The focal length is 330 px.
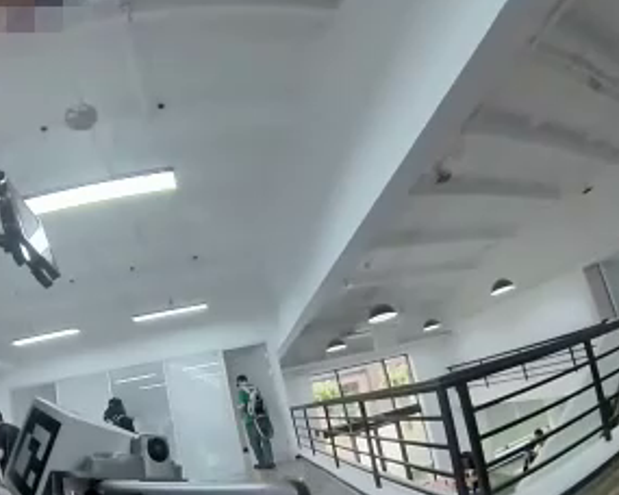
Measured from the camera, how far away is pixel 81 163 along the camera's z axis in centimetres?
283.0

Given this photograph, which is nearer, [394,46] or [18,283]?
[394,46]

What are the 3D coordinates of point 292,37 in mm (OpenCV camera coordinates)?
(-115, -1629, 2469)

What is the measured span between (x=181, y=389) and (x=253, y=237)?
2975mm

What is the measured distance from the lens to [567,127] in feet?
12.95

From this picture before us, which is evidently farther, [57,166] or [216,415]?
[216,415]

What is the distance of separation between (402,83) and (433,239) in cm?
478.9

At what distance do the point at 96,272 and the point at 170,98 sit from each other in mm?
3124

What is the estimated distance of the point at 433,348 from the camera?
7601mm

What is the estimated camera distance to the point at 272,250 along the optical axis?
5347mm

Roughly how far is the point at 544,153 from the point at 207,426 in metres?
6.92

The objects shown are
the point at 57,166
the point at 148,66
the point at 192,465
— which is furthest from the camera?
the point at 192,465

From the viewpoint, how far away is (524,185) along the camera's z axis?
17.015 ft

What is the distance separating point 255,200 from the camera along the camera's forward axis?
13.649ft

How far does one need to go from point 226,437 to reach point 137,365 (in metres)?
2.07

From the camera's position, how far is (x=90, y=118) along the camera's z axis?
166.8cm

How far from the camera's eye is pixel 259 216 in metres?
4.45

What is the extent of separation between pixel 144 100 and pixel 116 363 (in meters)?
4.57

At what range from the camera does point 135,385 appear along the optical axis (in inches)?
196.41

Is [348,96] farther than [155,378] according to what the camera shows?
No

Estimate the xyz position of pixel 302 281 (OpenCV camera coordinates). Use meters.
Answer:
(-0.078, 0.404, 4.021)

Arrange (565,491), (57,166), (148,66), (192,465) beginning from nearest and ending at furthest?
(565,491), (148,66), (57,166), (192,465)

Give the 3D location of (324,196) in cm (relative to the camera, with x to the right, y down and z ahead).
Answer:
(13.6, -46.1, 303.7)
